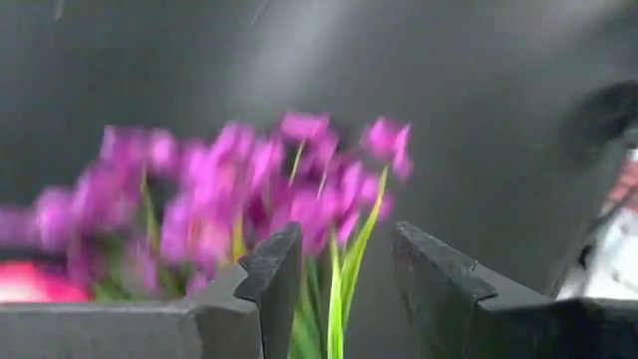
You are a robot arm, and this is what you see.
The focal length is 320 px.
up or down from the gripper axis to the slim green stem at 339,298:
down
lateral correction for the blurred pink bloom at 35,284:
left
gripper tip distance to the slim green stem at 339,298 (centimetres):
13
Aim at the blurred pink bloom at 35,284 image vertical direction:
down
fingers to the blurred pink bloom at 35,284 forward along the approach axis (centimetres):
4
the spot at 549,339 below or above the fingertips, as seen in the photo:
below
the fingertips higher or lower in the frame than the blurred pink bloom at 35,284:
higher
